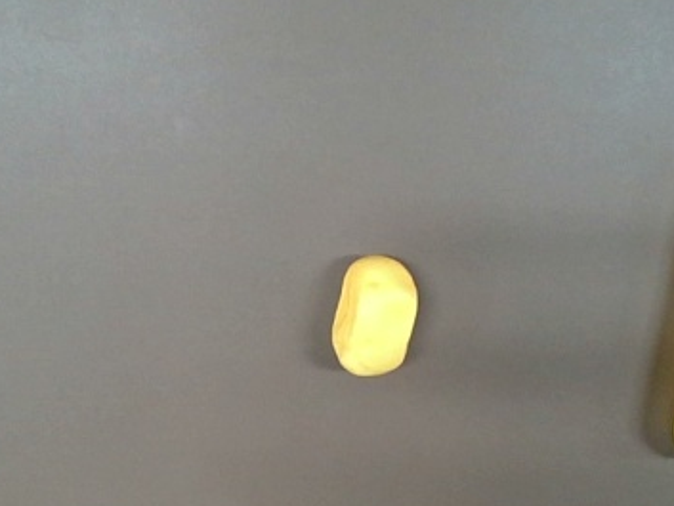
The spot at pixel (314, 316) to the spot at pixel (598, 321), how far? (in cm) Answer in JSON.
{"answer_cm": 23.0}
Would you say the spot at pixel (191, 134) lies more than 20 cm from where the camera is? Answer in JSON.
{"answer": true}
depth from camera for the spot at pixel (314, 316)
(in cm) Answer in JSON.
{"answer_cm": 59.6}
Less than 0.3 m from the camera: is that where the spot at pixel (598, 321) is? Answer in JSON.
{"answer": false}
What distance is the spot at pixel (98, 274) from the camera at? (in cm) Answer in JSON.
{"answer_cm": 57.9}
